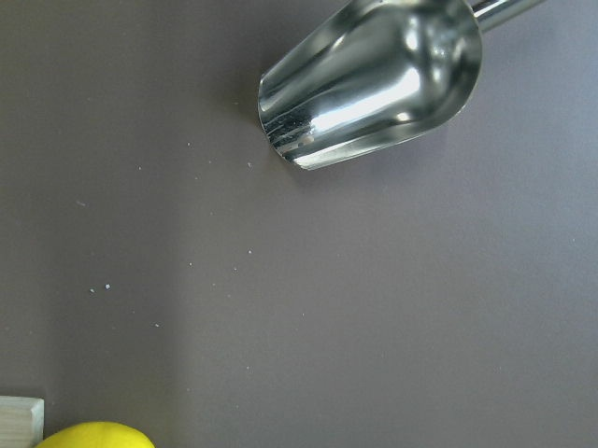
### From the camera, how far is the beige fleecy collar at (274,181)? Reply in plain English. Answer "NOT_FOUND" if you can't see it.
NOT_FOUND

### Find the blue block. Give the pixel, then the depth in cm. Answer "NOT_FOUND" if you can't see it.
NOT_FOUND

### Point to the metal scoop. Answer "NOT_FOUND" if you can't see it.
(374,80)

